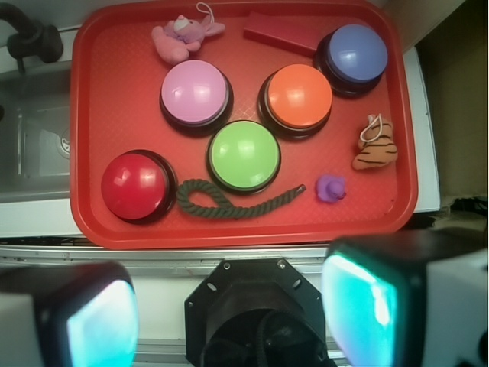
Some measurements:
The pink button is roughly 0.07 meters across.
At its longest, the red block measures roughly 0.09 meters.
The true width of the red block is 0.03 meters.
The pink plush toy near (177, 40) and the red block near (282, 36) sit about 0.12 meters from each other.
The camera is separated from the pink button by 0.27 meters.
